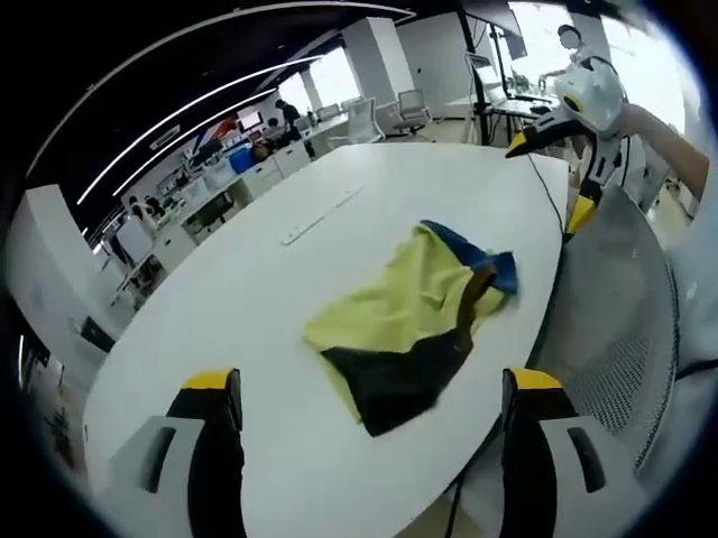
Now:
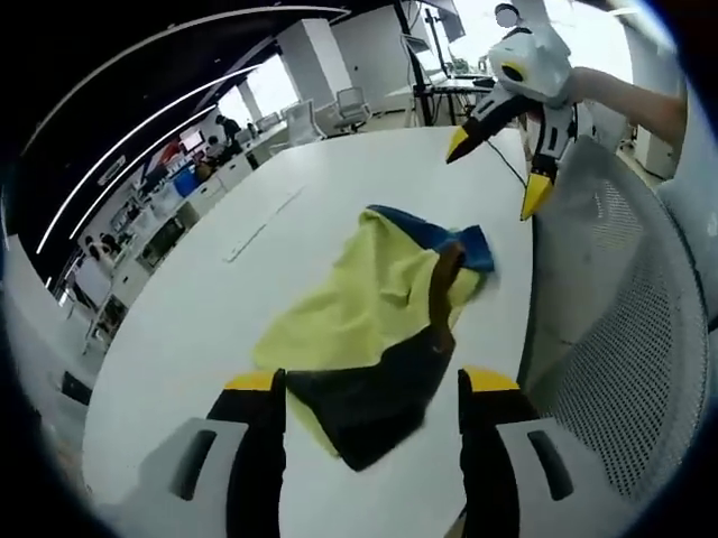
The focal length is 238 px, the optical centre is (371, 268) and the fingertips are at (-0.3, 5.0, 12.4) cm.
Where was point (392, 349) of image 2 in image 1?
[421, 341]
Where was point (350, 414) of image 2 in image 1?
[380, 387]
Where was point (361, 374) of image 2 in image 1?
[394, 358]
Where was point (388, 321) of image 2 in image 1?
[423, 319]
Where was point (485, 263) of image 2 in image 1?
[510, 286]
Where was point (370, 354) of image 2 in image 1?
[403, 343]
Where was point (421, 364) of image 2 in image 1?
[442, 358]
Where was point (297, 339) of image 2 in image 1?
[345, 322]
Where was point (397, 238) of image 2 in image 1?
[442, 252]
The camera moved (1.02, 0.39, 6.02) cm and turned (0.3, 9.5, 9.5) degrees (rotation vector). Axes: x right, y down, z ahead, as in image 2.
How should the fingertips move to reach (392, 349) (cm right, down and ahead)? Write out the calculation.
Match in image 1: (421, 341)
Lens distortion: small
Without the rotation = (421, 341) rotated by (-0.3, -9.5, -9.5) degrees = (392, 335)
Shift in y = 335 - 349 = -14 px
Pixels from centre = 335 - 268 = 67 px
Depth = (focal length * move down - pixels from centre * move ahead) / shift = (238 * 0.39 - 67 * 6.02) / (-14) = (92.82 - 403.34) / (-14) = -310.52 / (-14) = 22.2 cm
Right of the camera ~ 2.0 cm
Down from the camera ~ 7.8 cm
Offset = (right, down, depth) - fingertips = (2.0, 7.8, 22.2) - (-0.3, 5.0, 12.4) = (2.3, 2.8, 9.8) cm
Is that point where the fingertips would close? no
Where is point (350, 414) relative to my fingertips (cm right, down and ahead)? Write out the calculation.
Match in image 1: (380, 387)
Lens distortion: too large to triangulate
Depth by eye ~ 17.2 cm
Right of the camera ~ -1.7 cm
Down from the camera ~ 12.2 cm
Offset = (right, down, depth) - fingertips = (-1.7, 12.2, 17.2) - (-0.3, 5.0, 12.4) = (-1.4, 7.2, 4.8) cm
Is that point where the fingertips would close? no
